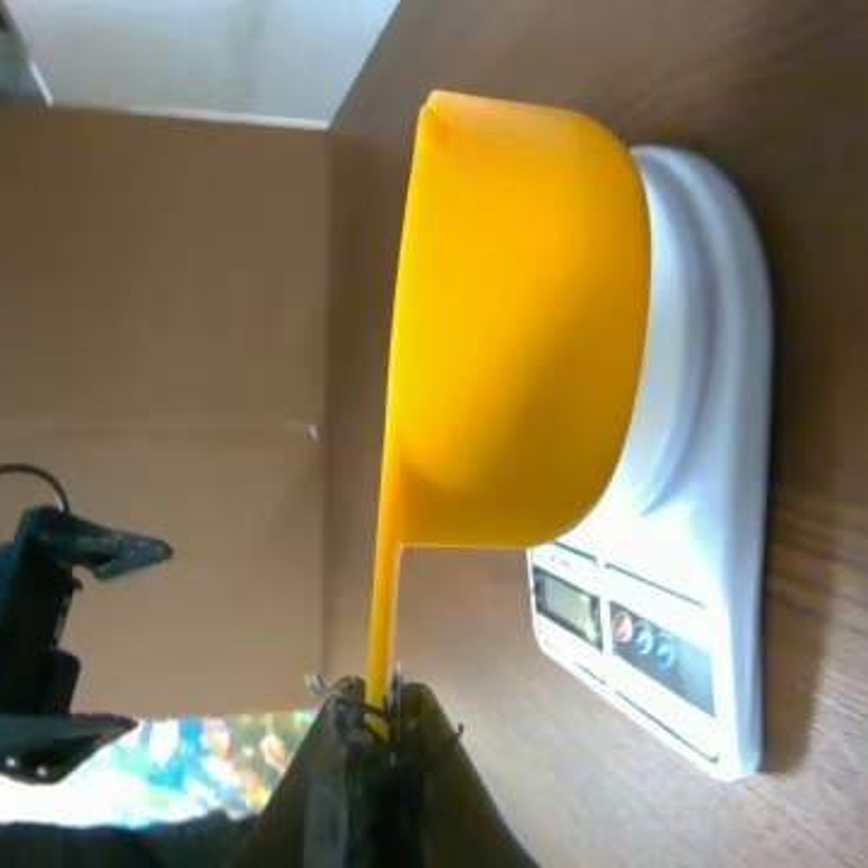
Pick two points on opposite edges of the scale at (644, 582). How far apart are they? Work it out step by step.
True size ≈ 21.7 cm
Edge pixels: (643, 727), (657, 149)
Size in the image = √((657 - 643)² + (727 - 149)²) = 578 px
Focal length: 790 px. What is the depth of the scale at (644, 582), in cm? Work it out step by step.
Depth = focal length × true size / size in the image = 790 × 21.7 / 578 = 29.7 cm
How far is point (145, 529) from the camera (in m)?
1.066
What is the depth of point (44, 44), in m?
0.843
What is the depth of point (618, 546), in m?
0.307
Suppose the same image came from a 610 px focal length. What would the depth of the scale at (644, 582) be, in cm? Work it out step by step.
Depth = focal length × true size / size in the image = 610 × 21.7 / 578 = 22.9 cm
